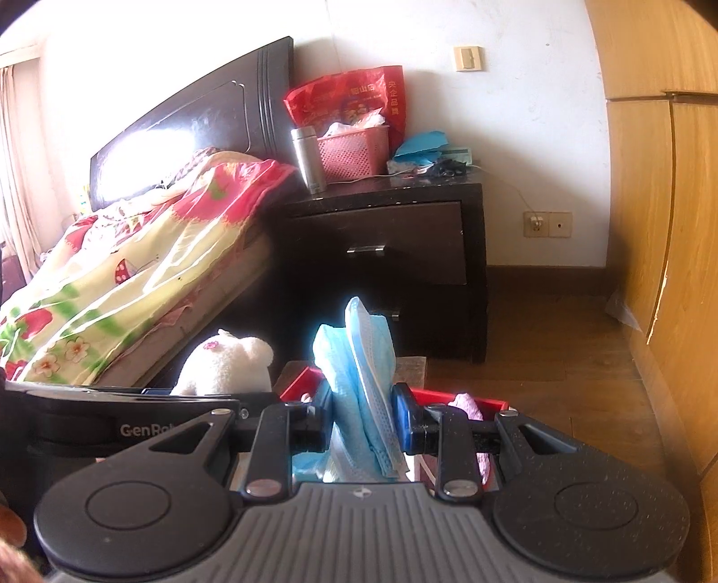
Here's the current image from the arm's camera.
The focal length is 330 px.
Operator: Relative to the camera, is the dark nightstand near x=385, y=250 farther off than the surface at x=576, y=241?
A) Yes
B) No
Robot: B
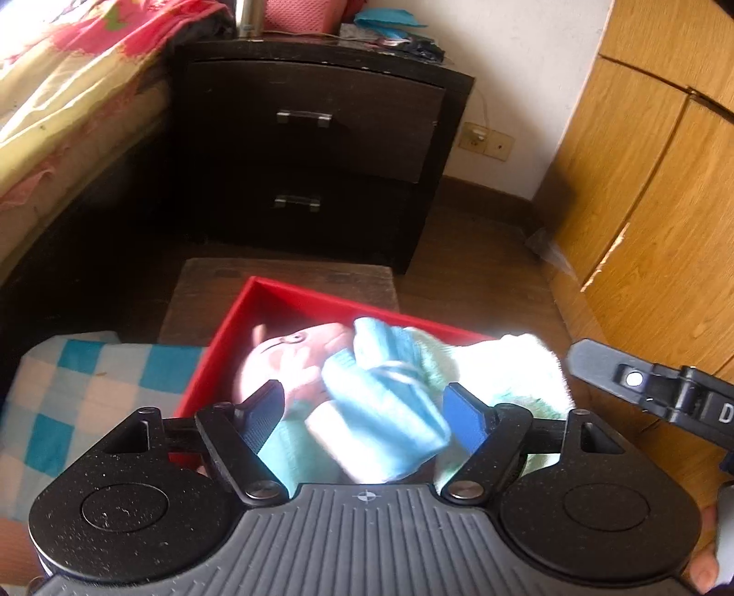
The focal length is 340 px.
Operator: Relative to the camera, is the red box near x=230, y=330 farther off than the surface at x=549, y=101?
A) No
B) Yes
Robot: A
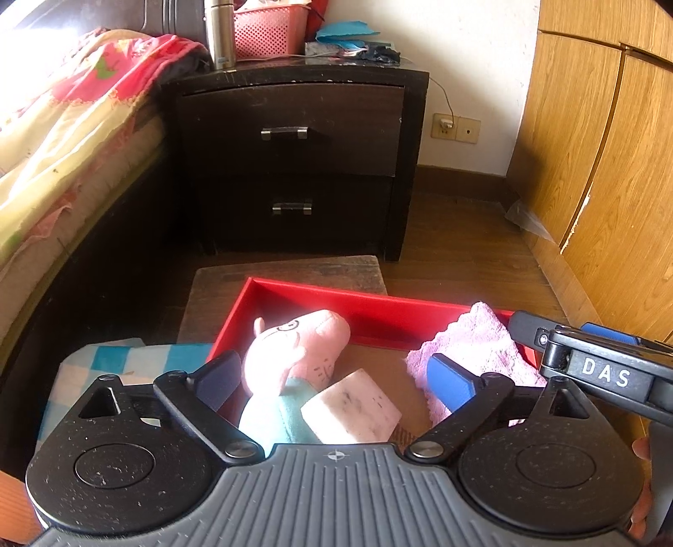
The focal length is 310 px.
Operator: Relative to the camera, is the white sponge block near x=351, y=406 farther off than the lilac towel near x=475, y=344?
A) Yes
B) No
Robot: B
